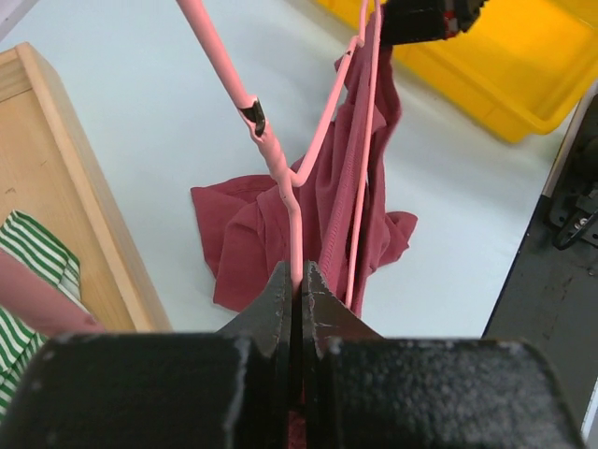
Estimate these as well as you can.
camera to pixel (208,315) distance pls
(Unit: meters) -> Around 0.393 meters.
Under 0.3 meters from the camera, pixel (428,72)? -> No.
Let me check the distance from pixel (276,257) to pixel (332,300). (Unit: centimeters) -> Around 29.2 centimeters.
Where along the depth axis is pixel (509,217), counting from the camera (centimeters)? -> Around 42.5 centimeters.
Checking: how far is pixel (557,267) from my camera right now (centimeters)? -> Around 40.9 centimeters.
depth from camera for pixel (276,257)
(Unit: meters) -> Around 0.390 meters.
